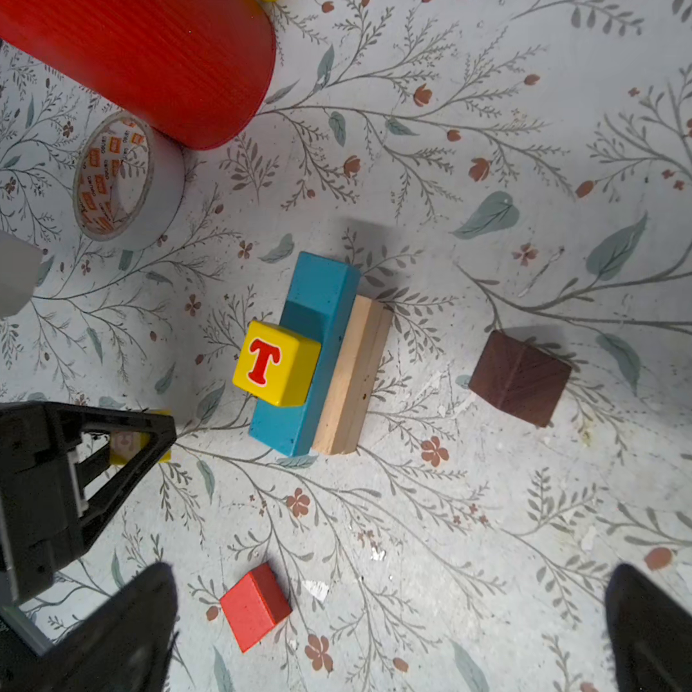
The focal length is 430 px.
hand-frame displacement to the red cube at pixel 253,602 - Left 7.4 cm, down 14.0 cm and forward 9.2 cm.
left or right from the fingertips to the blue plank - Left.
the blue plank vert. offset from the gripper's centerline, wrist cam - Up 1.0 cm.
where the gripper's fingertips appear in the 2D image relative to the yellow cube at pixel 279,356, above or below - Below.
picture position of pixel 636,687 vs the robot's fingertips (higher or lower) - Lower.
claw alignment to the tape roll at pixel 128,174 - Left 20.3 cm and up 4.4 cm.
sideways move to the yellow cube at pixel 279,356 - Left 4.6 cm.
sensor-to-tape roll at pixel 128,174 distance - 34.3 cm.
